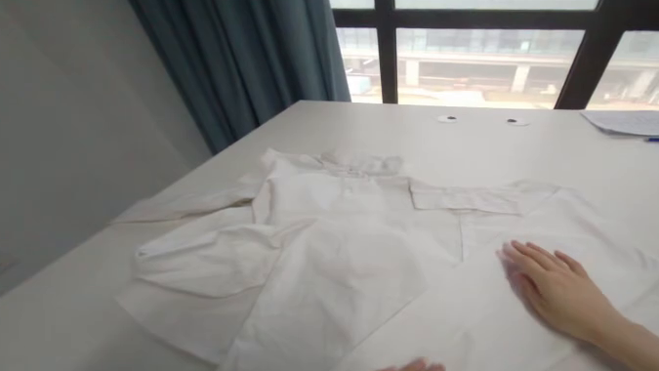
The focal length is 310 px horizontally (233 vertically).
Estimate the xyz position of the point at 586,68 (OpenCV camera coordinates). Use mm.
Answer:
(977, -607, 1027)

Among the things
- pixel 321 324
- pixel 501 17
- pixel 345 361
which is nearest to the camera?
pixel 345 361

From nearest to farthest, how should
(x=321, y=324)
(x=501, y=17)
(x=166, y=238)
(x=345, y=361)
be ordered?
1. (x=345, y=361)
2. (x=321, y=324)
3. (x=166, y=238)
4. (x=501, y=17)

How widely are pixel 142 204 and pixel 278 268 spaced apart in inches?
13.91

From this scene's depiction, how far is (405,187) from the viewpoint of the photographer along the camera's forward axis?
542mm

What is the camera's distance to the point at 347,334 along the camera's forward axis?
306mm

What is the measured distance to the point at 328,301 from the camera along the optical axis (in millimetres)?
347

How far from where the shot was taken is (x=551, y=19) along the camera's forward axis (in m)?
1.027

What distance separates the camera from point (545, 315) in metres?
0.261

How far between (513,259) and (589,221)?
0.185m

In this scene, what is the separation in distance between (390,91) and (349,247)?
1253 millimetres

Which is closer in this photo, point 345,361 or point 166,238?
point 345,361

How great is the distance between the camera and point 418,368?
25.4 centimetres

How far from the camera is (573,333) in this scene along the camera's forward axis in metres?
0.234

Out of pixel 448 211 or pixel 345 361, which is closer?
pixel 345 361

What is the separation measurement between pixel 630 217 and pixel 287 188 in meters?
0.552

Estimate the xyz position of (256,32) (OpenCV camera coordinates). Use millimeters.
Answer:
(-232, -710, 1257)

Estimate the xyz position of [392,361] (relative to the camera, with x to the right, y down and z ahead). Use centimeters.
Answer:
(5.9, 22.8, 27.1)

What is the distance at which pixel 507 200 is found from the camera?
464 mm

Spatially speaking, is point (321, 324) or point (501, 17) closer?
point (321, 324)

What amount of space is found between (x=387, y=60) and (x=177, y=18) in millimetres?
720

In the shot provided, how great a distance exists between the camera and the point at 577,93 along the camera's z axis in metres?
1.093

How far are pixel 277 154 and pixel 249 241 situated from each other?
315 mm
